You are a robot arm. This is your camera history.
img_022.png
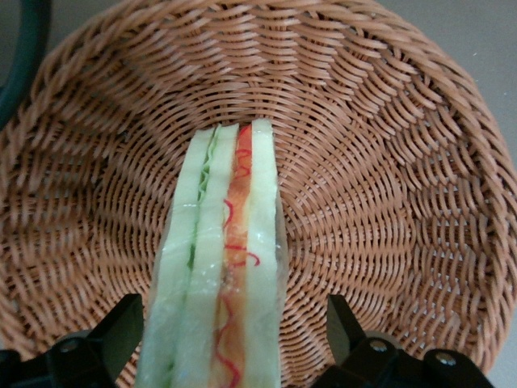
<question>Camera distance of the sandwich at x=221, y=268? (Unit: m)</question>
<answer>0.127</answer>
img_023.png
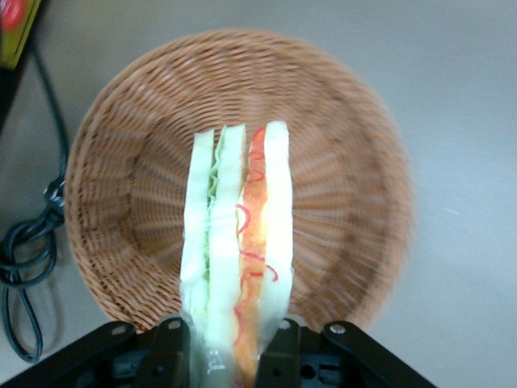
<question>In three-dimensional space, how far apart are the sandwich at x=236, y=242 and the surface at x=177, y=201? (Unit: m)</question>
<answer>0.187</answer>
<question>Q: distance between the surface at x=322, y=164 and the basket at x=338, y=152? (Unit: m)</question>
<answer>0.018</answer>
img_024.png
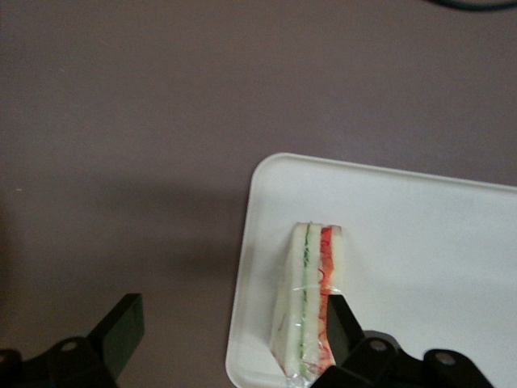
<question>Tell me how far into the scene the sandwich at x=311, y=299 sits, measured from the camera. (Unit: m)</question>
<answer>0.282</answer>
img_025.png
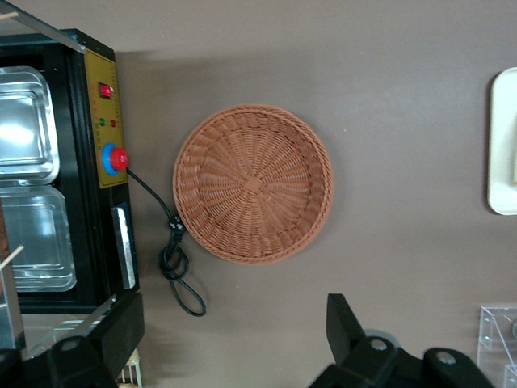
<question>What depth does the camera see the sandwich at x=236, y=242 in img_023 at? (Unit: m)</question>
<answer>0.131</answer>
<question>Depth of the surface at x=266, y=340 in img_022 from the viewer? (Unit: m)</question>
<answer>0.114</answer>
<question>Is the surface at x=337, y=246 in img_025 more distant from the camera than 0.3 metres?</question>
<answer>Yes</answer>
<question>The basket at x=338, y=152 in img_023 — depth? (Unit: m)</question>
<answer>0.277</answer>
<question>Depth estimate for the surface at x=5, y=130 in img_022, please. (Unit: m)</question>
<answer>0.161</answer>
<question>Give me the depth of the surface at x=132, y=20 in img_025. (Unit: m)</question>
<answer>0.590</answer>
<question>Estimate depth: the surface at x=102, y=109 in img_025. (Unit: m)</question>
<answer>0.541</answer>
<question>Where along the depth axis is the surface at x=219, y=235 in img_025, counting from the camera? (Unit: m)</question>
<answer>0.614</answer>
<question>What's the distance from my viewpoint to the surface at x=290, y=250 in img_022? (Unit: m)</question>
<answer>0.203</answer>
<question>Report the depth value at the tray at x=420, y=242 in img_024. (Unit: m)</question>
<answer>0.332</answer>
